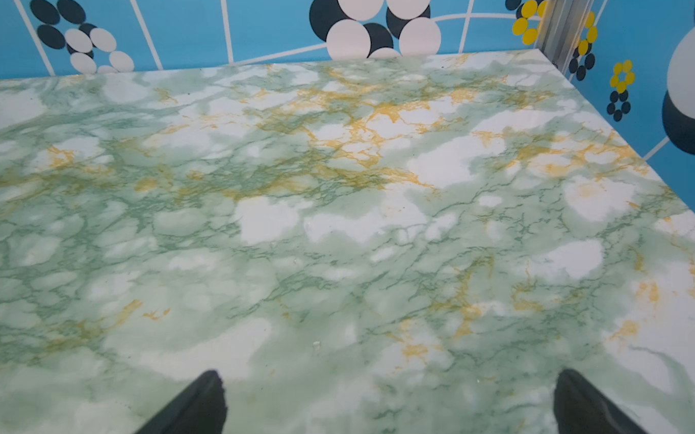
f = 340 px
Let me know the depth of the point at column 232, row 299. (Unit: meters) It's about 0.207 meters away.
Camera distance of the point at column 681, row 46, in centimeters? 27.3 centimeters or so.
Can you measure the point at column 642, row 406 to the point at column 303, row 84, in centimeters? I get 35.4 centimeters.
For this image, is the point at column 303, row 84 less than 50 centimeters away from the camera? yes
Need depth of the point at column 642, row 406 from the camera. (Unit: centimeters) The point at column 642, row 406 sits about 15.7 centimeters away.
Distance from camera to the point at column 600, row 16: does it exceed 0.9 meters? no
